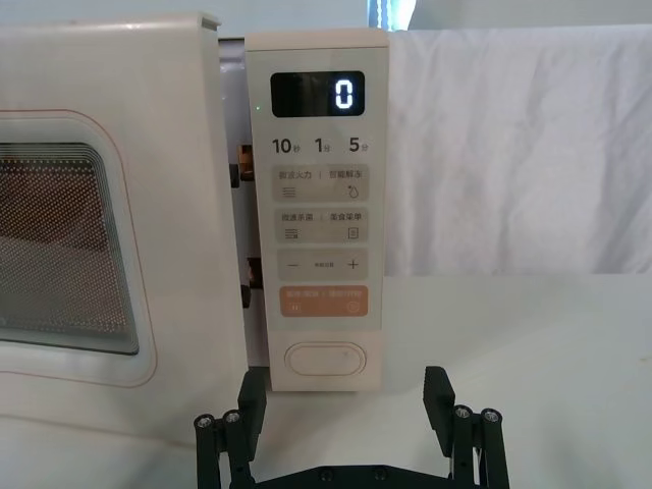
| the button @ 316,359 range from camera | 28.5 centimetres |
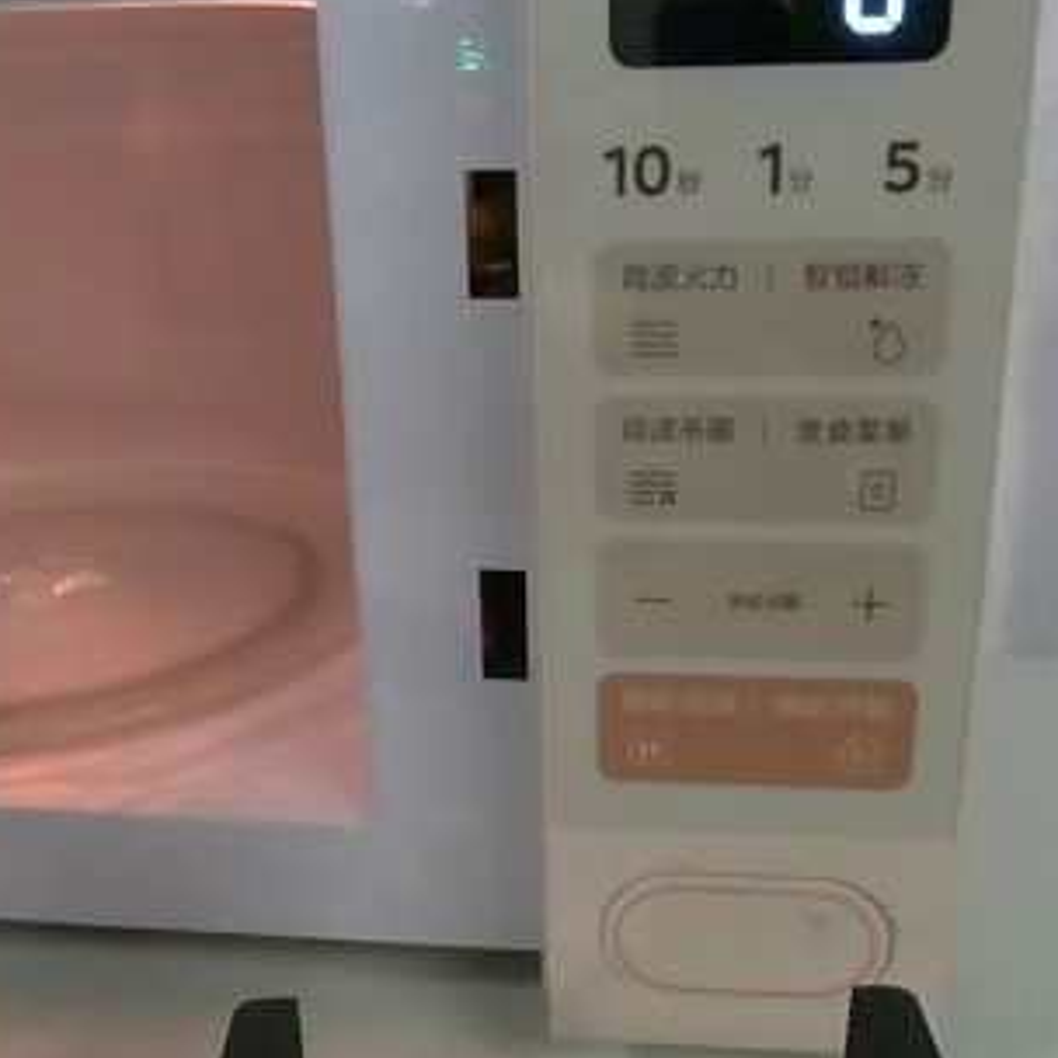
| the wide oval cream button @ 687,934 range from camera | 27.6 centimetres |
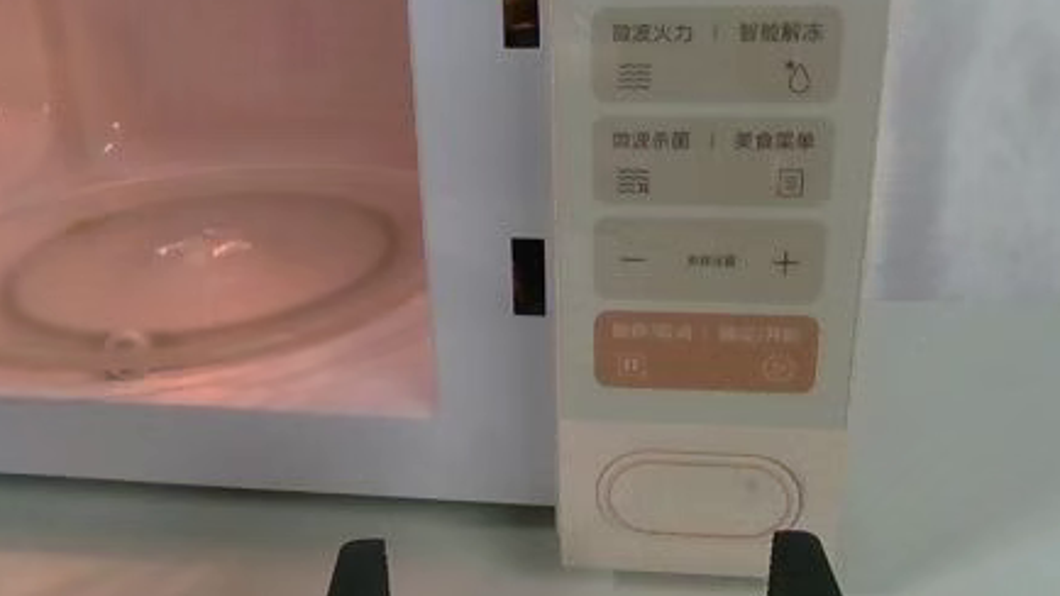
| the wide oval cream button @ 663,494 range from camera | 27.6 centimetres |
